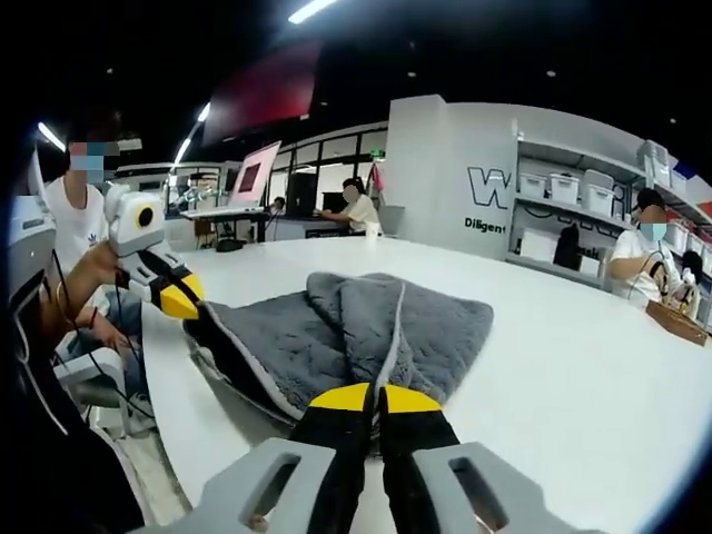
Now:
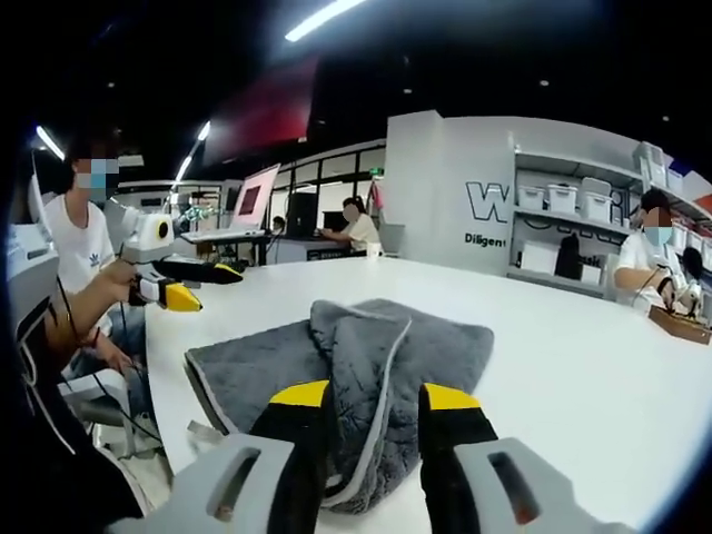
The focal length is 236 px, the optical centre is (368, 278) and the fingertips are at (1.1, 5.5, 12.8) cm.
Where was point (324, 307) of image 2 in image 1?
[322, 277]
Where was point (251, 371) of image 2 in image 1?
[252, 336]
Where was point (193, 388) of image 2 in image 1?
[191, 357]
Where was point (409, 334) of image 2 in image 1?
[408, 305]
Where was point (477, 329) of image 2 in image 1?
[477, 305]
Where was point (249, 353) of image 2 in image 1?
[251, 319]
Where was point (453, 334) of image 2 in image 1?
[452, 308]
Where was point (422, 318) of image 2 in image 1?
[421, 292]
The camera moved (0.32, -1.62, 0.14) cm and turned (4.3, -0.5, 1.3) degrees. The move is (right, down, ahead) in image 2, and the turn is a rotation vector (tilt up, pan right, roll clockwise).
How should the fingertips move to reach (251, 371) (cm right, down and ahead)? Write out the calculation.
Same point in image 1: (252, 336)
Lens distortion: too large to triangulate
Estimated depth ≈ 19.6 cm
Right of the camera ≈ -11.3 cm
Down from the camera ≈ 9.0 cm
Offset = (right, down, depth) − fingertips = (-11.3, 9.0, 19.6) − (1.1, 5.5, 12.8) = (-12.4, 3.5, 6.8) cm
Between the fingers? no
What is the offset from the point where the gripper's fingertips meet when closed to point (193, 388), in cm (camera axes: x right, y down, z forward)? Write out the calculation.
Same point in image 1: (191, 357)
Lens distortion: too large to triangulate
Estimated depth ≈ 16.8 cm
Right of the camera ≈ -17.6 cm
Down from the camera ≈ 11.1 cm
Offset = (right, down, depth) − fingertips = (-17.6, 11.1, 16.8) − (1.1, 5.5, 12.8) = (-18.7, 5.6, 4.0) cm
Between the fingers? no
